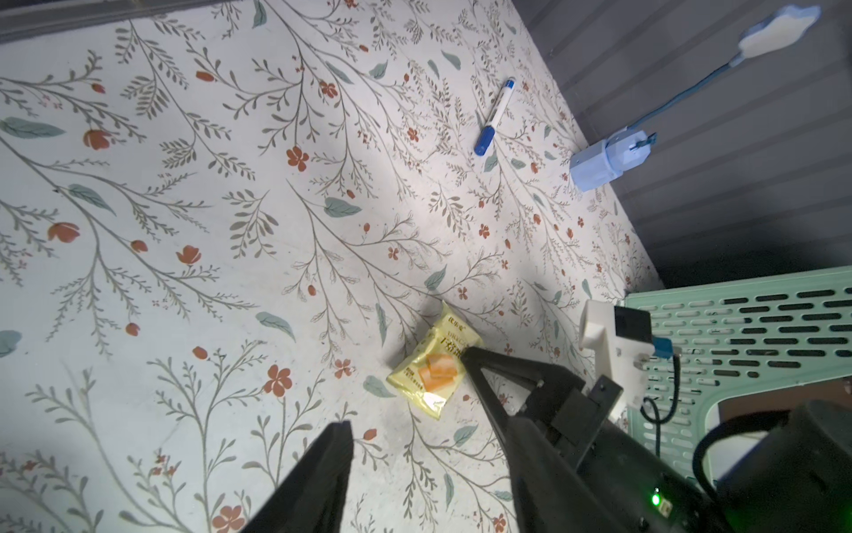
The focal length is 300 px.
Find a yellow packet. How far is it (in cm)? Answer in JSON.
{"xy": [427, 376], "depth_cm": 25.2}
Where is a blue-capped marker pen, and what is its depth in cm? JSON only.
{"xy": [486, 136], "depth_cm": 36.7}
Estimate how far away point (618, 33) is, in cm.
46.3
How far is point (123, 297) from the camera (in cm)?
17.8
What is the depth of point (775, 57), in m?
0.39
